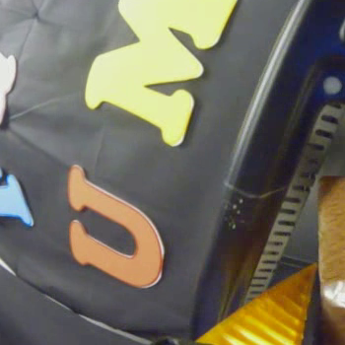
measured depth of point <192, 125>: 0.618 meters
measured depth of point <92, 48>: 0.742 meters
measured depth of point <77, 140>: 0.807 meters
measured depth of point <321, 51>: 0.064 meters
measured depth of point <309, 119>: 0.074 meters
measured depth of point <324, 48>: 0.064 meters
